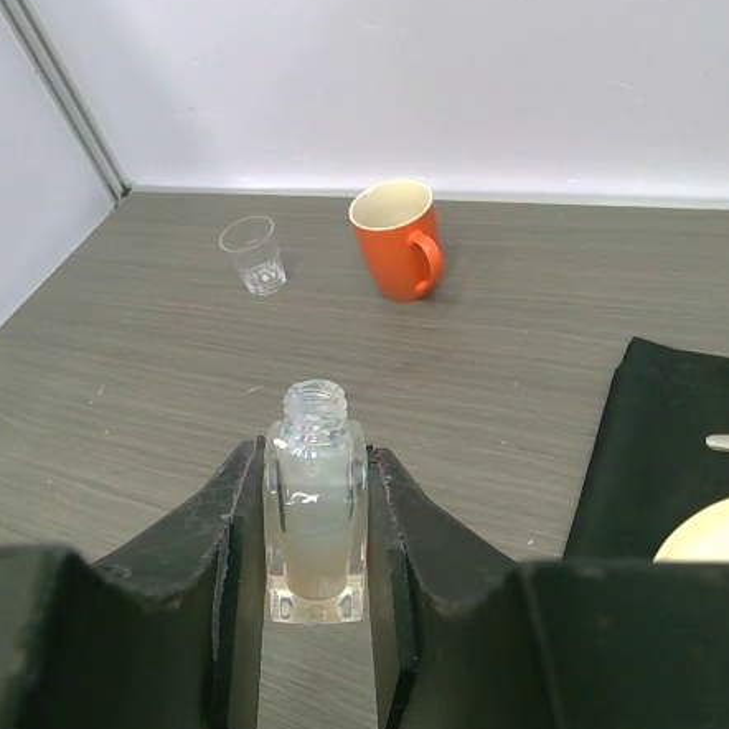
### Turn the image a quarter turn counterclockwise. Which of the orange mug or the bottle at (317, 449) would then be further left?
the orange mug

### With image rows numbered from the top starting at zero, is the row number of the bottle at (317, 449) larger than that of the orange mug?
yes

